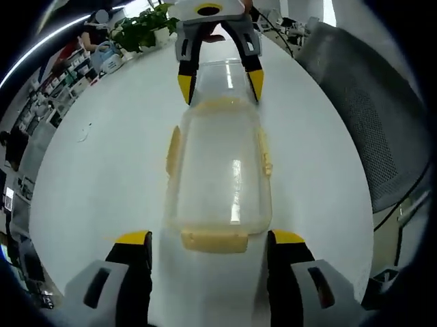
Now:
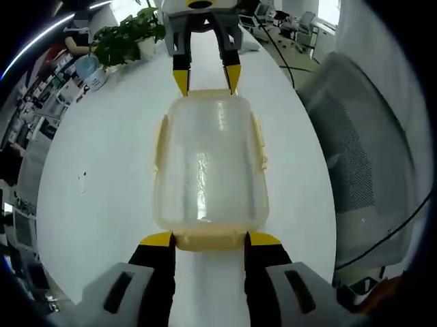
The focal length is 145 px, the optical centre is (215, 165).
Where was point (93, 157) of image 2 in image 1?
[102, 110]
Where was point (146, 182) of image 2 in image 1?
[149, 111]
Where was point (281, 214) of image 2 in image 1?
[293, 128]
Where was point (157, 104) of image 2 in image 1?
[169, 66]
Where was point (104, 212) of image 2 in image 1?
[99, 148]
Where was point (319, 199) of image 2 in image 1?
[331, 123]
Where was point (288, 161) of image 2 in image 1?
[291, 91]
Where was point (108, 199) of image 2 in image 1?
[107, 136]
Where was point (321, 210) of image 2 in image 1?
[336, 134]
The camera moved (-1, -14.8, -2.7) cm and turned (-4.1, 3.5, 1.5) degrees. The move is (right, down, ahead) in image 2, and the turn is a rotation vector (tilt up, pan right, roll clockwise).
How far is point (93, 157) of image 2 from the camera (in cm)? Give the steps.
Same point in image 1: (102, 110)
Lens distortion: too large to triangulate
Depth by eye ≈ 30.0 cm
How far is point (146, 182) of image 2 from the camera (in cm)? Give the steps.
Same point in image 1: (149, 111)
Lens distortion: too large to triangulate
Depth by eye ≈ 25.2 cm
